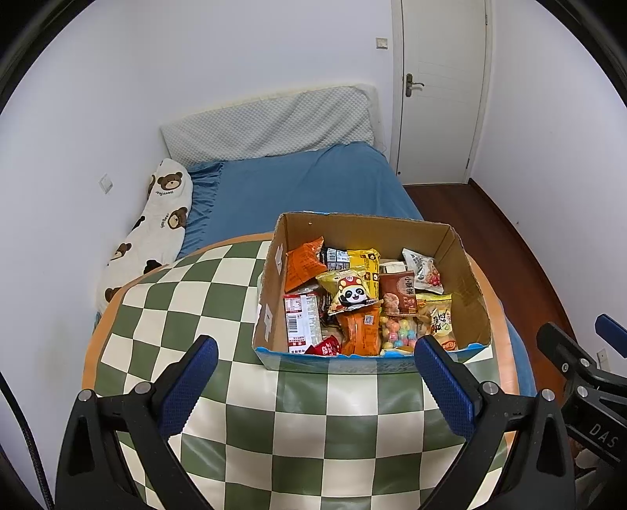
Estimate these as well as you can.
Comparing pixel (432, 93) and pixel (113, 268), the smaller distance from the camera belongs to pixel (113, 268).
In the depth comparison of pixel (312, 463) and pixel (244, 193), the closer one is pixel (312, 463).
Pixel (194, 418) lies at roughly 296 millimetres from the camera.
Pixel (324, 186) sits 1217 millimetres from the camera.
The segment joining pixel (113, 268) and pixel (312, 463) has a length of 1103 millimetres.
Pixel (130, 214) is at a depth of 1023 millimetres.
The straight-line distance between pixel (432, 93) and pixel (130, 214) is 2169 millimetres.
